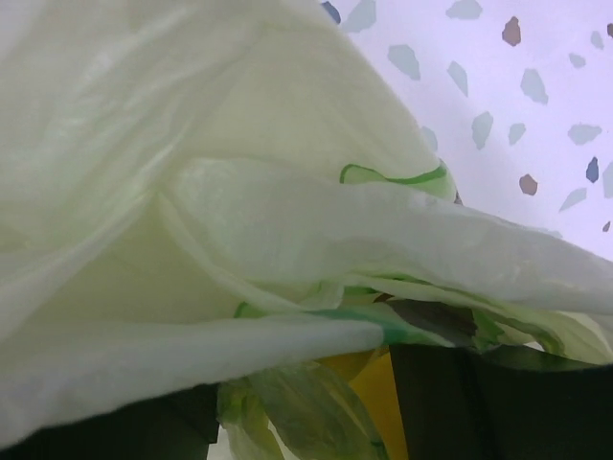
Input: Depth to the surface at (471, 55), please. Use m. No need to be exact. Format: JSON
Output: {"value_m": 0.16}
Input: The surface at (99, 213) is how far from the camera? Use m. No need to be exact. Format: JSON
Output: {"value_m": 0.14}
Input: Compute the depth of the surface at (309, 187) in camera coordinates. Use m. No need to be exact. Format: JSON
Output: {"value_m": 0.15}
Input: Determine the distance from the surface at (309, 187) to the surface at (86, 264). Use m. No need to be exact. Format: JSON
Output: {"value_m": 0.09}
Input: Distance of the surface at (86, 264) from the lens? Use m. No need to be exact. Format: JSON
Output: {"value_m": 0.14}
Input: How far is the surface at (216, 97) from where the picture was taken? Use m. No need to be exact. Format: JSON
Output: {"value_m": 0.15}
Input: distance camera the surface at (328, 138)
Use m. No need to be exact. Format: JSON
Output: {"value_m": 0.16}
